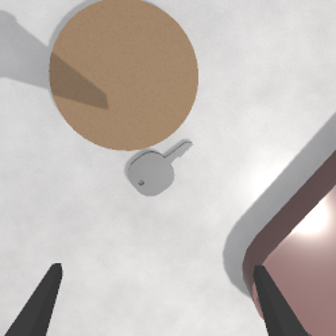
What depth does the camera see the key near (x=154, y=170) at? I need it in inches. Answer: ~8.0 in.
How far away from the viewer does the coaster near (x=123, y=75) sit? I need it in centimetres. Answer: ~18.2 cm.
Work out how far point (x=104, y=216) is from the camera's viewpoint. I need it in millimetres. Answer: ~215 mm.
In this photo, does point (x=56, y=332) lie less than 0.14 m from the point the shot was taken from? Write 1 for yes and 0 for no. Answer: 0
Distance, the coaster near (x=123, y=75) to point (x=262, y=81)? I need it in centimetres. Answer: ~8.5 cm.
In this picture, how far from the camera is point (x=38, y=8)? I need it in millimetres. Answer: ~171 mm.
